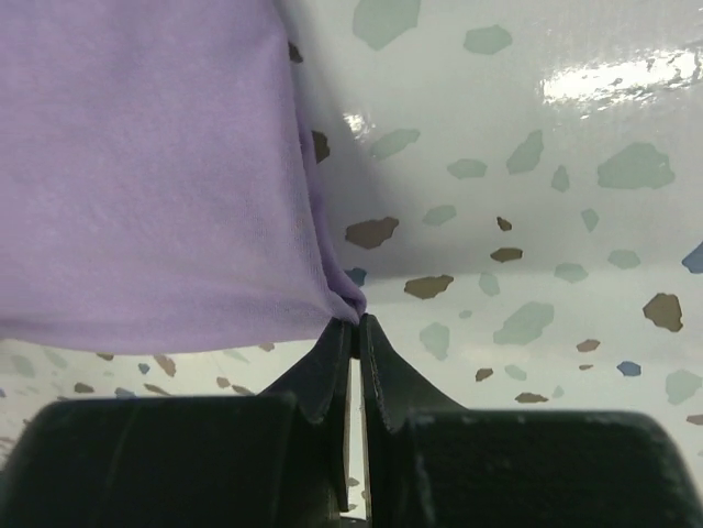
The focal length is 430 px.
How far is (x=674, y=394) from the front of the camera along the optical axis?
0.172m

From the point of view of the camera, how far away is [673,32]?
101mm

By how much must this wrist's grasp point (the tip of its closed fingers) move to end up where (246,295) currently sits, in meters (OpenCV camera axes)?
(-0.042, -0.008, 0.017)

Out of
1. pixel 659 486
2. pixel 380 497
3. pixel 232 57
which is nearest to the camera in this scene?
pixel 659 486

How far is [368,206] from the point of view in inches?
5.84

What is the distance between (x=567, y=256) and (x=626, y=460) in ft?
0.411

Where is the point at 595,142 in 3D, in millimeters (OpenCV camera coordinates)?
(66, -36, 120)

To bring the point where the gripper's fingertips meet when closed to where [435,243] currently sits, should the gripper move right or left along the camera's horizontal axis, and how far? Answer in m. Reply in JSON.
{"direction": "right", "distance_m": 0.028}

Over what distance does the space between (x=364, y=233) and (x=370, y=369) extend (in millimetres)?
70

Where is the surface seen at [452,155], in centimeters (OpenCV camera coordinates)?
(2.8, -3.5, 13.1)

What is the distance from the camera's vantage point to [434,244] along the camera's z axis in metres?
0.153

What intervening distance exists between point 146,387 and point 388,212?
200 millimetres

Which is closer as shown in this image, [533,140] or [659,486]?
[659,486]

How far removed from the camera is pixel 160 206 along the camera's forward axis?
15.3cm

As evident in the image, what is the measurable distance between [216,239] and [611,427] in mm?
141

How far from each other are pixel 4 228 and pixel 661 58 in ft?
0.772

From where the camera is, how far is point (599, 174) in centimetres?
12.5

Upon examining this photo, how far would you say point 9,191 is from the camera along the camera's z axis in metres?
0.166

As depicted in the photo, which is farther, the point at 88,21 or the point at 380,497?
the point at 88,21

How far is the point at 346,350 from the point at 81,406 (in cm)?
7.9

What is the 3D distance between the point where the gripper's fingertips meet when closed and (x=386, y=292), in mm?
26

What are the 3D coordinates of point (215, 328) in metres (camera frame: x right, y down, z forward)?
(-0.061, 0.024, 0.182)

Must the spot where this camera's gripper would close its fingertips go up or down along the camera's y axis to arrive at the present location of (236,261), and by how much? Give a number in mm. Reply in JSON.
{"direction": "up", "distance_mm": 21}

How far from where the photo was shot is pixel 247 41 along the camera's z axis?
11.6 cm

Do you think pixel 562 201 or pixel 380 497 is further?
pixel 562 201

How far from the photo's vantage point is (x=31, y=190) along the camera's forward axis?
0.163 metres

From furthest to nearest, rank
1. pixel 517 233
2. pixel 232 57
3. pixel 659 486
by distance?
pixel 517 233 > pixel 232 57 > pixel 659 486
